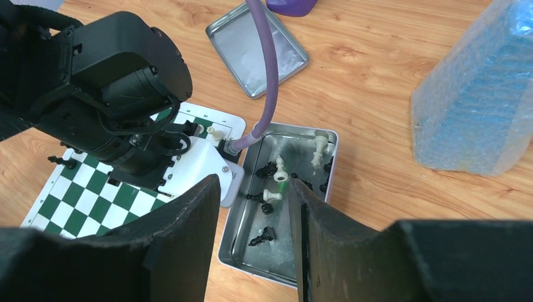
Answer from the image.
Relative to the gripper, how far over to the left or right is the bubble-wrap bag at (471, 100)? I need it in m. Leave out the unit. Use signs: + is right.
+0.182

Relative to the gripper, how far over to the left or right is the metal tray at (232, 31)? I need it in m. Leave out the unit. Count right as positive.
-0.055

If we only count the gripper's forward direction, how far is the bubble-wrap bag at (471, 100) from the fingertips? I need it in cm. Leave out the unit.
9.7

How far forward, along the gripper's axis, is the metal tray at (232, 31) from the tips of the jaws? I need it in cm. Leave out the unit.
41.1

